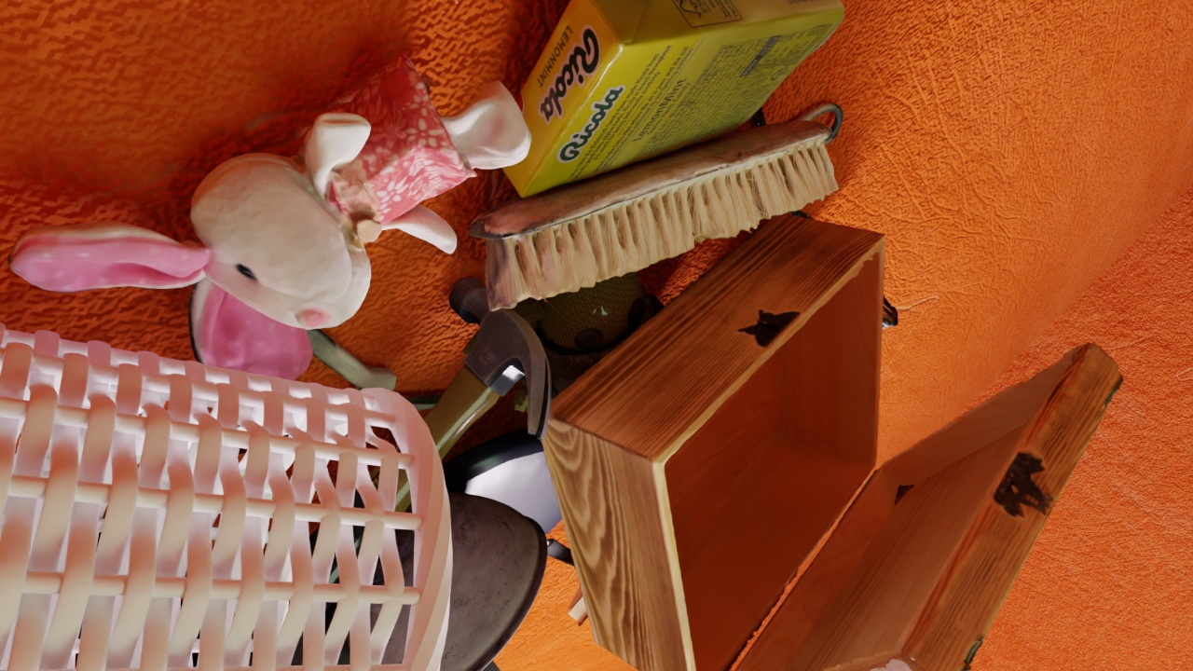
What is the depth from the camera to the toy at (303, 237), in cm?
37.3
